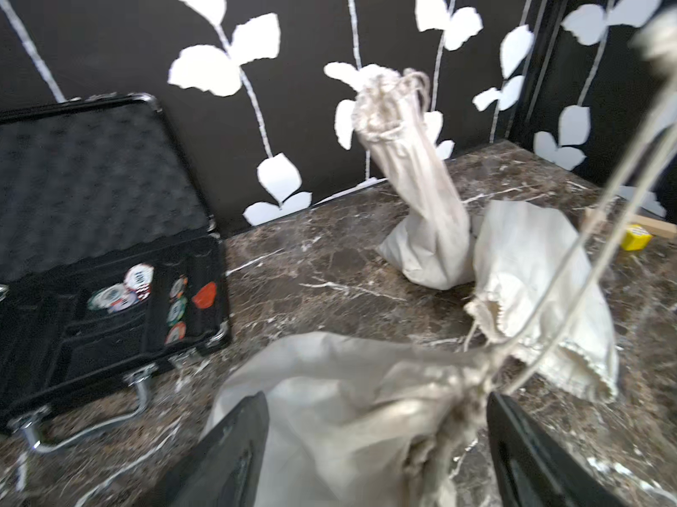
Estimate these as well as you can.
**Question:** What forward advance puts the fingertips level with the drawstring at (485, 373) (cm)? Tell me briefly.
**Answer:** Close to 1.7 cm.

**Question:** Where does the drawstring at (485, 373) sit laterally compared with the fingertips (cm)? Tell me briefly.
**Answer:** My estimate is 4.4 cm right.

